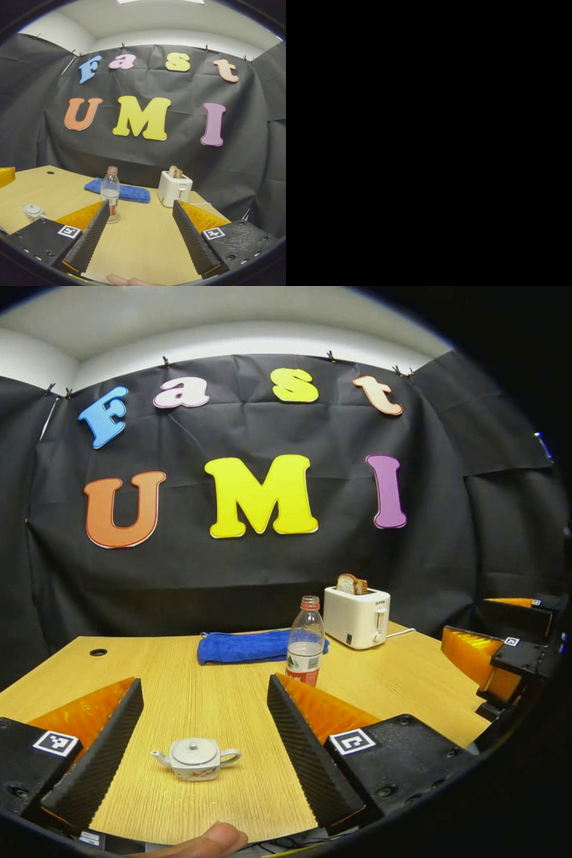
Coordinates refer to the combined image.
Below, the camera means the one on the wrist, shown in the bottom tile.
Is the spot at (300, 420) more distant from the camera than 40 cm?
Yes
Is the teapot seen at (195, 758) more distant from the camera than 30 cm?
No
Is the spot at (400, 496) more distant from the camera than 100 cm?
No
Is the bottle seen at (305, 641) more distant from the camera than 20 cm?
Yes
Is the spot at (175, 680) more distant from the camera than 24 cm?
Yes
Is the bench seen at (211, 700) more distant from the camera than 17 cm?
Yes
